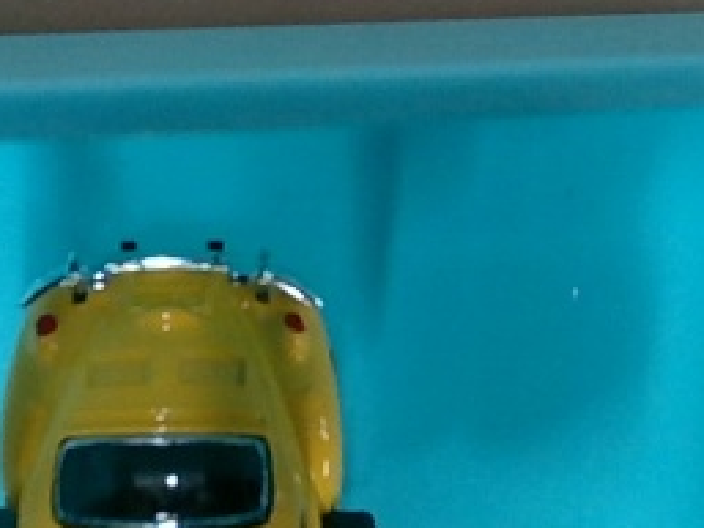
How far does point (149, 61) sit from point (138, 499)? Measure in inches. Around 2.1in.
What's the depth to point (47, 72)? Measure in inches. The depth is 5.0in.
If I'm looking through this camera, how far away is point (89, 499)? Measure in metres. Somewhere near 0.125m.
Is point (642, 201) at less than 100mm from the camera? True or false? false
